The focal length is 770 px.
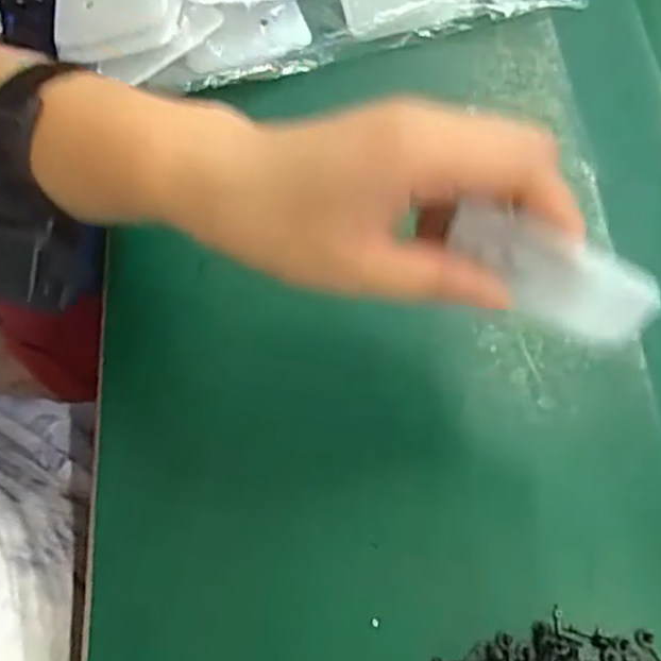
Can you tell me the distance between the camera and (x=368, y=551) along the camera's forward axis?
41.8 cm

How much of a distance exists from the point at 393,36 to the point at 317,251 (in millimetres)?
220

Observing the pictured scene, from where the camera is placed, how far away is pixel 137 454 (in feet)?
1.353

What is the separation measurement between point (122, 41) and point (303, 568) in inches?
11.58

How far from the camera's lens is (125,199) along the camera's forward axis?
0.901ft

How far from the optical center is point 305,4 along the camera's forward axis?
0.406 meters

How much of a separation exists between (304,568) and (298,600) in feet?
0.057

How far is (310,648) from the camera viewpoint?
1.375ft

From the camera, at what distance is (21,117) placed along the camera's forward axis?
28.7cm

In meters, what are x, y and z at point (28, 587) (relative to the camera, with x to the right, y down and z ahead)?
(-0.139, 0.116, 0.358)

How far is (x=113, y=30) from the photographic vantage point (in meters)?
0.391

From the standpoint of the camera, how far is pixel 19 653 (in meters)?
0.339

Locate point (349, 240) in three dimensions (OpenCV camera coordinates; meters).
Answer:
(0.006, -0.029, 0.242)

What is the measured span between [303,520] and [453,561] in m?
0.081

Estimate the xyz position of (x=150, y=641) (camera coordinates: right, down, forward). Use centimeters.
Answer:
(-9.6, 16.2, 41.7)

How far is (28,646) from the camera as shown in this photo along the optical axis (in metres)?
0.344
